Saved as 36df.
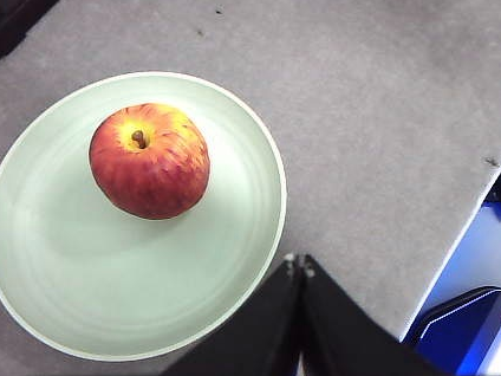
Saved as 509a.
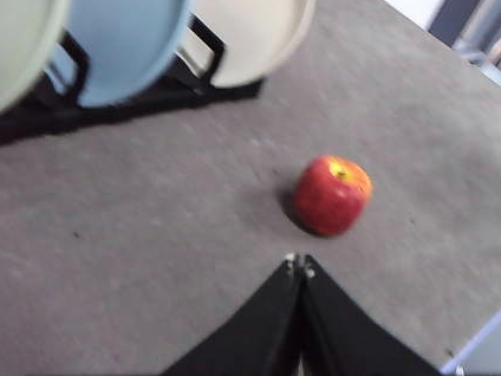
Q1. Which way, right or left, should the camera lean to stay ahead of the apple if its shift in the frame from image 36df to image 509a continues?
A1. right

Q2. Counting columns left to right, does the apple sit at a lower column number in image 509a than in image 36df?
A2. no

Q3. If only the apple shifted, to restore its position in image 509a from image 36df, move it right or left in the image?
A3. right

